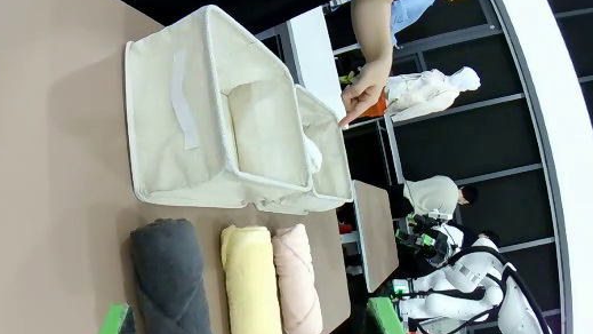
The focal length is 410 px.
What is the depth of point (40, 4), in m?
0.388
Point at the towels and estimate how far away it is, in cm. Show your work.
Location: (178, 310)
Edges: (141, 322), (208, 307)
Apparent span = sqrt((208 - 141)^2 + (322 - 307)^2) = 69 px
Actual span ≈ 7.7 cm
Distance from the camera = focal length * actual span / apparent span = 410 * 7.7 / 69 = 45.8 cm
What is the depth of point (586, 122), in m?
3.191
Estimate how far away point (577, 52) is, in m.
3.300
